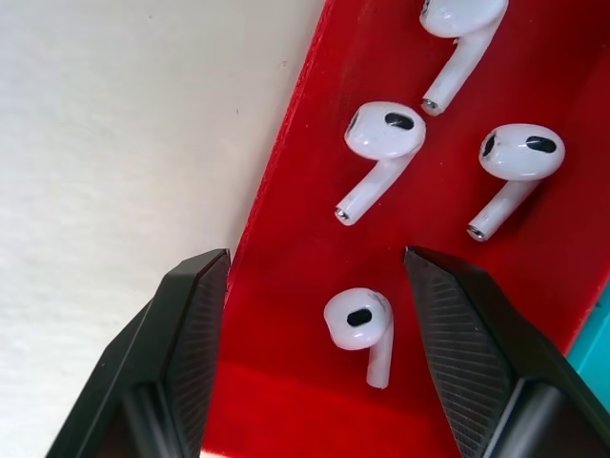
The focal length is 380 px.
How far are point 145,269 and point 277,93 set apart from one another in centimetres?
6.9

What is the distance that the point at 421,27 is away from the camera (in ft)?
0.33

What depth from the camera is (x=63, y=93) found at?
4.24 inches

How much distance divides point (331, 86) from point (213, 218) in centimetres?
5.2

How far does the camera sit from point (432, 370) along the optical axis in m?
0.09

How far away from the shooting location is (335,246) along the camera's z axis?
0.362 ft

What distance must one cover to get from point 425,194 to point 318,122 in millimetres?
37

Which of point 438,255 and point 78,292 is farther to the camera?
point 78,292

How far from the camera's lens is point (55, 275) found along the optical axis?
0.388 feet

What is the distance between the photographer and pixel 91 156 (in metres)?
0.11

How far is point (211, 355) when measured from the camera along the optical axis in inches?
3.10

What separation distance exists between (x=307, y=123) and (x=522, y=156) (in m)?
0.06

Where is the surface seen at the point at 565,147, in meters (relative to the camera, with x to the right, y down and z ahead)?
(0.071, -0.022, 0.100)

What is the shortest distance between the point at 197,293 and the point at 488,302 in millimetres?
54

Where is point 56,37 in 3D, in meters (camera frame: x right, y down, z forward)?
(-0.068, -0.054, 0.104)

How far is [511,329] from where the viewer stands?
63mm

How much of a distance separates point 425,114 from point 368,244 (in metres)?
0.04

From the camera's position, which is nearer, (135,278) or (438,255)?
(438,255)

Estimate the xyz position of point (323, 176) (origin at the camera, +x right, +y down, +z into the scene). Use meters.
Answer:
(0.007, -0.015, 0.107)

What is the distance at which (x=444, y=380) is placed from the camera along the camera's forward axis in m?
0.08
